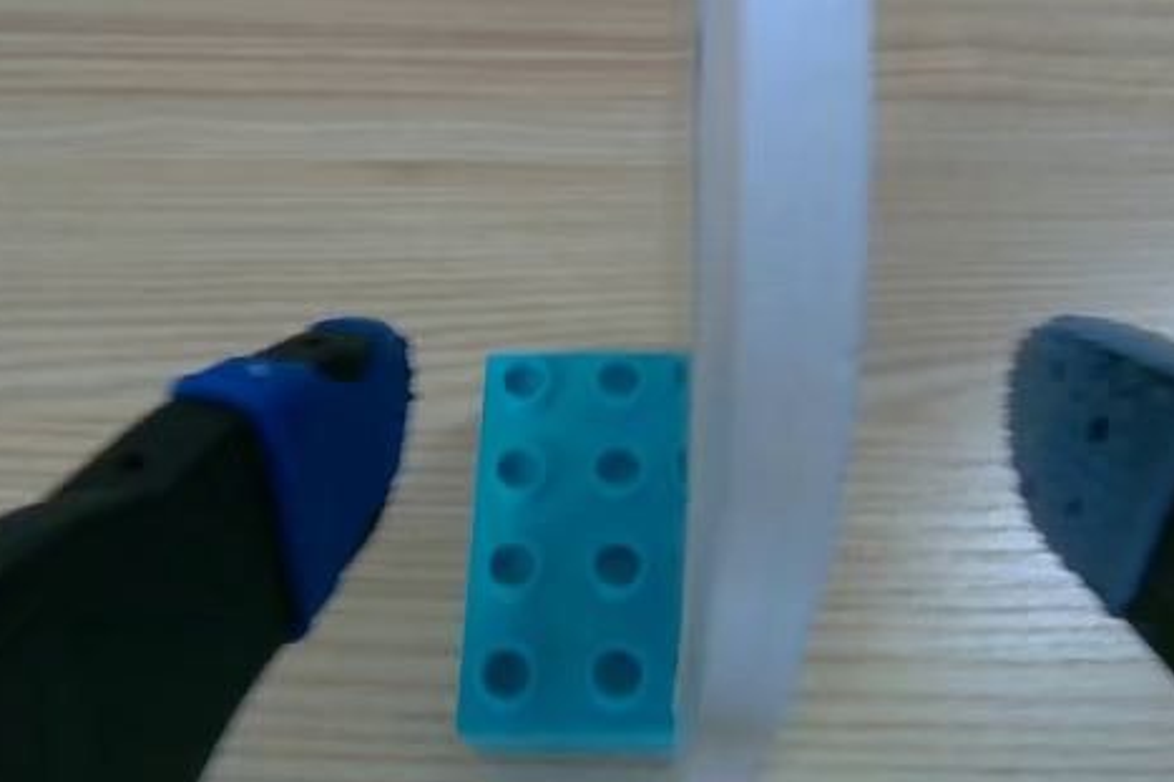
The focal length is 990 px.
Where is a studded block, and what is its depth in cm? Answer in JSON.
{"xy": [579, 556], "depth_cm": 14.6}
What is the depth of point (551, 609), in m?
0.143
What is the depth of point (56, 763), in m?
0.070
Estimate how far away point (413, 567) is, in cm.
18.0
